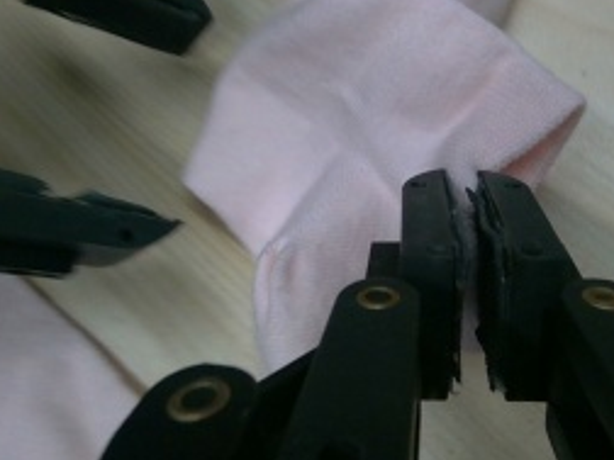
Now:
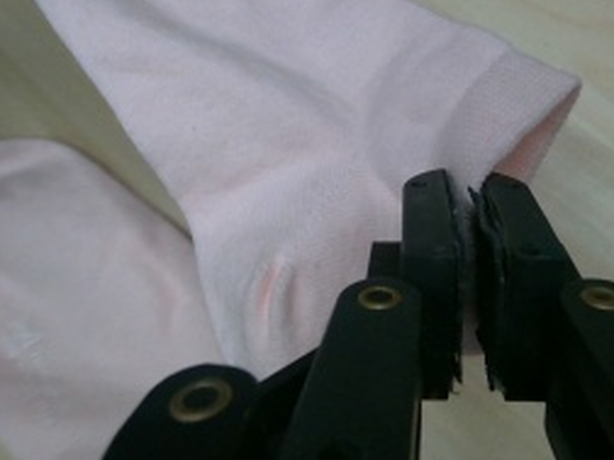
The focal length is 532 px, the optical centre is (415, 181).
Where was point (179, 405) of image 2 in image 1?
on the gripper
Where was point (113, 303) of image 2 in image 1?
[35, 444]
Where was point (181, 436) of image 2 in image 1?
on the gripper
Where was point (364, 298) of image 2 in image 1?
on the gripper
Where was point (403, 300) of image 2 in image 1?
on the gripper
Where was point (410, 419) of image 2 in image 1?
on the gripper
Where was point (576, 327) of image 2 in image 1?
on the gripper
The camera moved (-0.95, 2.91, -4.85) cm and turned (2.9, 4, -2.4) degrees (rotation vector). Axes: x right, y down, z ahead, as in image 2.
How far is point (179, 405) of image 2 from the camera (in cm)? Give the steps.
Match in image 1: it moves with the camera, so can't triangulate
Depth by eye ≈ 5.5 cm
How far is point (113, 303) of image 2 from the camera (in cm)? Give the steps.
Match in image 1: (35, 444)
Lens distortion: small
Corrected for the turn = (35, 444) rotated by (-2.9, -4, 2.4) degrees = (-48, 476)
Disparity in y = 476 - 303 = 173 px
Pixels from centre = 476 - 181 = 295 px
Depth = (focal length * move down - pixels from centre * move ahead) / disparity = (532 * 2.91 - 295 * (-4.85)) / 173 = (1548.12 - (-1430.75)) / 173 = 2978.87 / 173 = 17.2 cm
